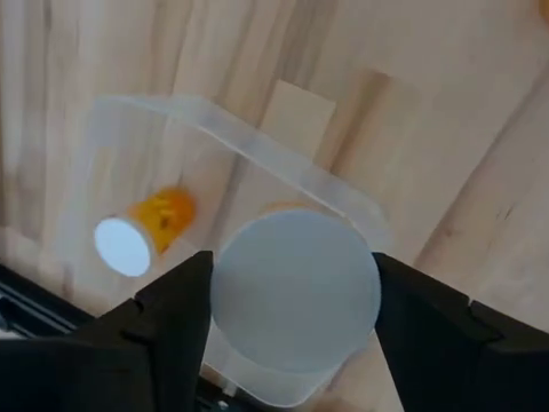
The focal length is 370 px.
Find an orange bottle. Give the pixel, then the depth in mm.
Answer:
[145,229], 232 mm

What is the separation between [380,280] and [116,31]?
0.26 m

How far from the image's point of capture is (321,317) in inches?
3.63

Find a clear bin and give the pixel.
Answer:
(235, 143)

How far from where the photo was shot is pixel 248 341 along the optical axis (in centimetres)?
9.4

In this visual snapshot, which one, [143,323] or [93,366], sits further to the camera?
[143,323]

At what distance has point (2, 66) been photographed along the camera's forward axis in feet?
0.96

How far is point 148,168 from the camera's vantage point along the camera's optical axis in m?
0.29

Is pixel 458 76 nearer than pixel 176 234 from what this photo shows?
Yes

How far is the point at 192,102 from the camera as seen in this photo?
26.1cm

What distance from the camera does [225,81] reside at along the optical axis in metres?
0.25

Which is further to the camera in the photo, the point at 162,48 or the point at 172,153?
the point at 172,153

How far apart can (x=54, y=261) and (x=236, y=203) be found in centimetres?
22.6

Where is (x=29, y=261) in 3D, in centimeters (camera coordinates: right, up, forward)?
(-26.3, -5.9, 38.3)

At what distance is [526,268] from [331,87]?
0.562 feet

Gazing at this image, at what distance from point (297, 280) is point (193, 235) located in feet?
0.75

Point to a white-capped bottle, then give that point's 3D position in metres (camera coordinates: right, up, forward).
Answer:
(294, 294), at (0.005, -0.022, 0.091)

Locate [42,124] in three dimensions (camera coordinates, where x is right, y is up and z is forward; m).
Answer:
(-0.197, 0.069, 0.305)

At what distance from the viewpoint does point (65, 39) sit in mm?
270

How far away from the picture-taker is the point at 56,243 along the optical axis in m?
0.36
